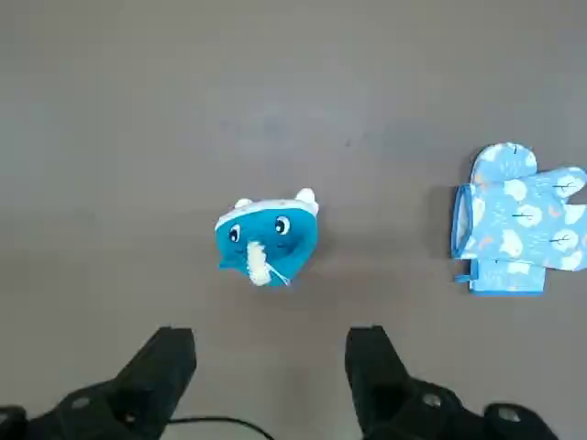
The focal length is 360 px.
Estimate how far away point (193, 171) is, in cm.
60.2
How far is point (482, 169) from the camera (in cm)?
58.0
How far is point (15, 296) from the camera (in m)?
0.634
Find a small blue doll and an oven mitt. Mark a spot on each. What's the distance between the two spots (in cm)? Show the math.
Small blue doll: pixel (267, 240), depth ≈ 43.1 cm
Oven mitt: pixel (518, 220), depth ≈ 58.3 cm
Gap in the image plane ≈ 40.4 cm
Depth gap = 58.3 - 43.1 = 15.2 cm
Distance = √(gap in the image plane² + depth gap²) = √(40.4² + 15.2²) = 43.2 cm
